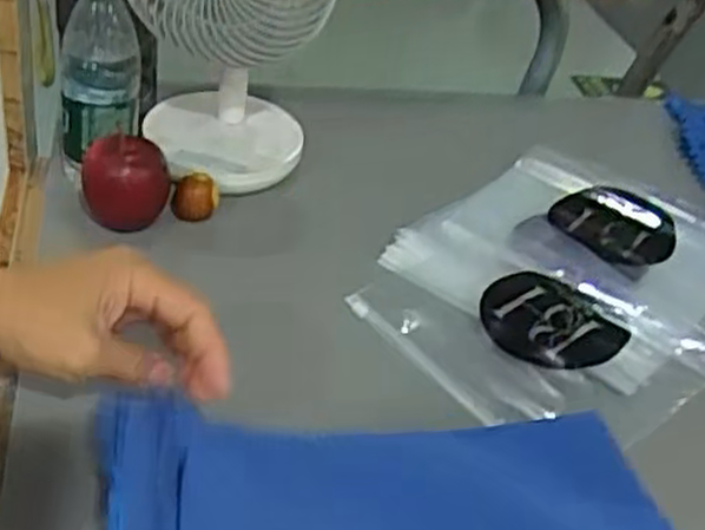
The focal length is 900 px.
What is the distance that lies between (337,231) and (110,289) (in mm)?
322

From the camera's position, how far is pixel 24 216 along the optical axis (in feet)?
2.318

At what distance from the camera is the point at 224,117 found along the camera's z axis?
763 millimetres

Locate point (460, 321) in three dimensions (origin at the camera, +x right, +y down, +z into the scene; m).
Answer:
(0.074, 0.041, 0.653)

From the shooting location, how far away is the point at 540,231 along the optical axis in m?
0.753

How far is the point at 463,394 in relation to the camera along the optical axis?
623 millimetres

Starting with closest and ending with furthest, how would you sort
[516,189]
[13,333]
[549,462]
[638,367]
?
[13,333] → [549,462] → [638,367] → [516,189]

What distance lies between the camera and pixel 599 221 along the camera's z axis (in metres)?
0.776

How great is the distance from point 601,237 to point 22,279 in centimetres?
48.9

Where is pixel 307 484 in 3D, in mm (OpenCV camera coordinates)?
(-23, 113, 460)

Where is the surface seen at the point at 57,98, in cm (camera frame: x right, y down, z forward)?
(-24.5, -13.9, 73.1)

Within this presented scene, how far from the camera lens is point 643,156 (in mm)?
866

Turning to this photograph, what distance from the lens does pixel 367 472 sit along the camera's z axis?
1.589ft

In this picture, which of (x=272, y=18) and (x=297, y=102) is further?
(x=297, y=102)

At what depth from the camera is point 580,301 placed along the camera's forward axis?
2.135ft

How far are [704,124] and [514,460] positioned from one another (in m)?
0.526

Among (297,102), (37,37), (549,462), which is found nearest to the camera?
(549,462)

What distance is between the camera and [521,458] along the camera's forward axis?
51.1cm

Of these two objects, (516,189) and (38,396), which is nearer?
(38,396)

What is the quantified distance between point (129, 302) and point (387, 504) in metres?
0.168

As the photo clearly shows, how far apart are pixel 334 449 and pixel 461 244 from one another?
0.249 metres

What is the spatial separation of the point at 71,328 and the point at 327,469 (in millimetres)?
159
